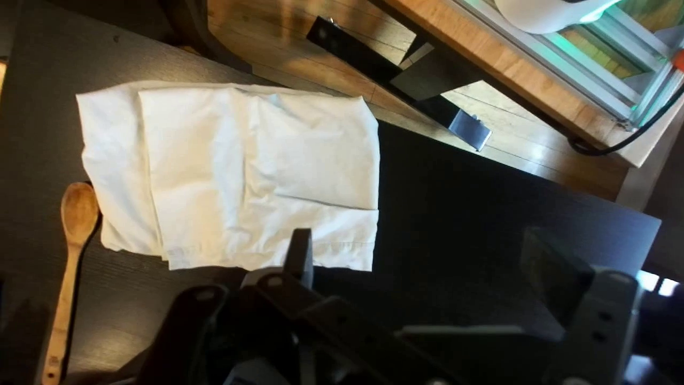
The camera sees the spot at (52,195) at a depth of 53.2 centimeters.
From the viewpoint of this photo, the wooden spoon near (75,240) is 53.6 centimeters away.
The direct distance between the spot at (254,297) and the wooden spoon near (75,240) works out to 54.5 centimeters.
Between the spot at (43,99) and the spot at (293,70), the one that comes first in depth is the spot at (43,99).
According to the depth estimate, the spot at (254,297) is 11.3 centimeters from the camera.
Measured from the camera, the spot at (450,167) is 56.2 centimeters away.
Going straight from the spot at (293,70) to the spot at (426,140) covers 85.0 centimeters.
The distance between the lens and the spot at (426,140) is 55.5 centimeters.
